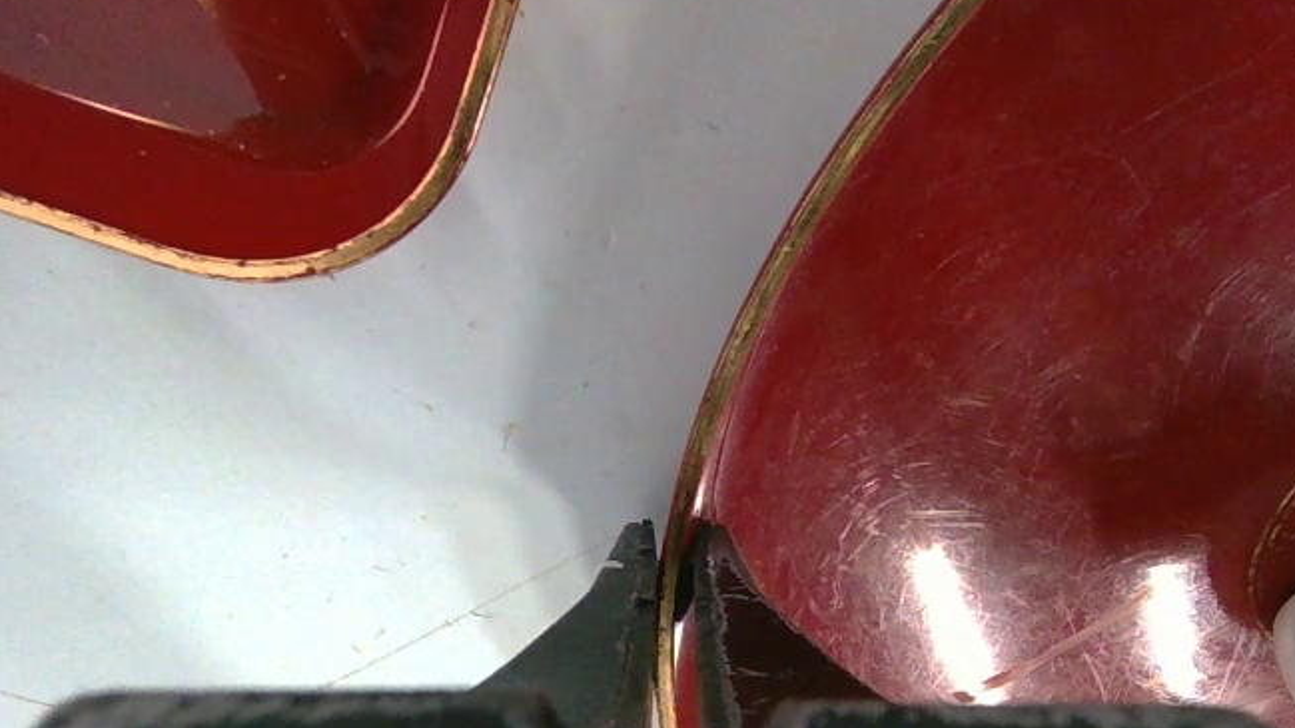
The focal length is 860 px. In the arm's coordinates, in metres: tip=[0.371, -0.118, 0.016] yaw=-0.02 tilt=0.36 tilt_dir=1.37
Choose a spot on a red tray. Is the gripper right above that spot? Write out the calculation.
Red tray: at (206, 108)
Spot straight below the gripper: (680, 529)
Offset right in the image ≈ -0.061 m
Offset up in the image ≈ 0.073 m
Image right, in the arm's axes = (cos(yaw), sin(yaw)) = (cos(-0.02), sin(-0.02)) = (1.000, -0.020)
Image up, in the arm's axes = (-sin(yaw), cos(yaw)) = (0.020, 1.000)
Move = offset right × image right + offset up × image up = -0.061 × (1.000, -0.020) + 0.073 × (0.020, 1.000) = (-0.060, 0.074) m
New position = tip + move = (0.371, -0.118) + (-0.060, 0.074) = (0.311, -0.044) m
Distance to move = √((-0.060)² + 0.074²) = 0.095 m
Lined up (within 0.02 m)? 0.095 ≥ 0.02, so no
